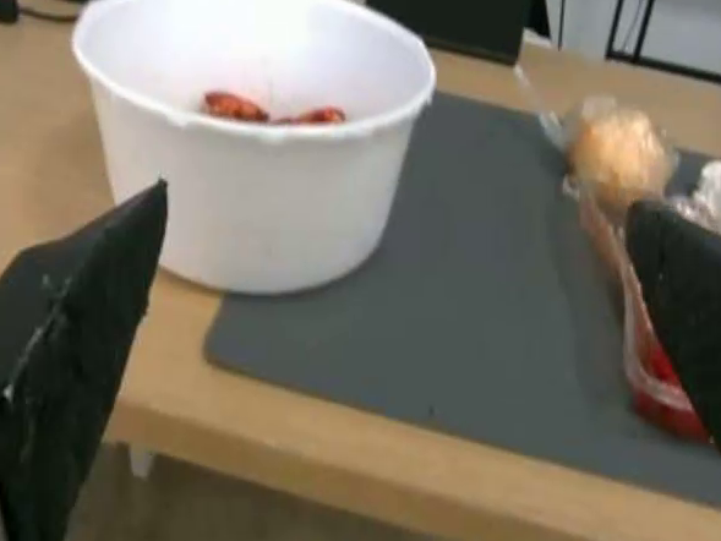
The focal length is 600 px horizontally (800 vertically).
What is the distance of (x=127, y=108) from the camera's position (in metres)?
0.319

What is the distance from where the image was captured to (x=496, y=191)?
0.500 m

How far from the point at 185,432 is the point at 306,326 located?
0.273 ft

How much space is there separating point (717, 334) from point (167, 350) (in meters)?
0.287

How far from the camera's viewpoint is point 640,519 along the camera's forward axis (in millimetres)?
296

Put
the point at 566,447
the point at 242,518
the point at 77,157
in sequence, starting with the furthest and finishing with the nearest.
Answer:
the point at 242,518
the point at 77,157
the point at 566,447

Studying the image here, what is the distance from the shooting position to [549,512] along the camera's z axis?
29.1 cm

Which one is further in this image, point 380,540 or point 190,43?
point 380,540

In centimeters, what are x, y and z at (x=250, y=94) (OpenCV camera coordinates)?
(-9.5, -11.3, 50.3)

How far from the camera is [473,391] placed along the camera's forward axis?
1.109ft

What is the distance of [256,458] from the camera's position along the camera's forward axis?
30.5 cm

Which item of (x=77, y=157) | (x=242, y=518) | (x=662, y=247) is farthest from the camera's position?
(x=242, y=518)

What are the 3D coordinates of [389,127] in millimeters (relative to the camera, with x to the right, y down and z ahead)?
(16, -60, 330)

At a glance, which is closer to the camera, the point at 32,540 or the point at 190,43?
the point at 32,540

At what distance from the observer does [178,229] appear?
1.157 ft

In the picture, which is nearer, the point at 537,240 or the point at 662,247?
the point at 662,247

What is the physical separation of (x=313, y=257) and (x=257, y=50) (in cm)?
19.3

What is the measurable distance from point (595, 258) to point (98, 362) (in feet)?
1.359

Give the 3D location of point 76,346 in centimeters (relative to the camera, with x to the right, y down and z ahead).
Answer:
(-4.4, 0.9, 9.0)

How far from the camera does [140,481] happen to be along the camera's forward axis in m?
1.201

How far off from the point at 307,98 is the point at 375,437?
0.261 metres

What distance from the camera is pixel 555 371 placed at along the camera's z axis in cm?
35.8

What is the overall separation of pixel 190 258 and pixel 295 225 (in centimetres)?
7.0
